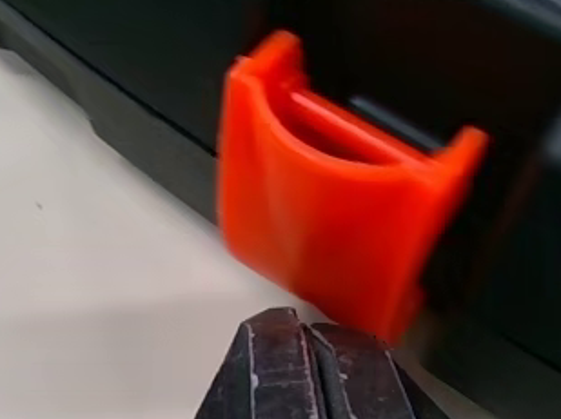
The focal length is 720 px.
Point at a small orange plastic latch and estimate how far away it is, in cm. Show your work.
Pixel: (344, 196)
Edge pixels: (220, 129), (436, 240)
Span in the image = sqrt((436 - 220)**2 + (240 - 129)**2) = 243 px
True span ~ 2.8 cm
Distance = focal length * true span / span in the image = 720 * 2.8 / 243 = 8.3 cm
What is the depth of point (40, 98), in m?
0.152
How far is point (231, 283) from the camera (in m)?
0.132
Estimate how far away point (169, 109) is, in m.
0.112
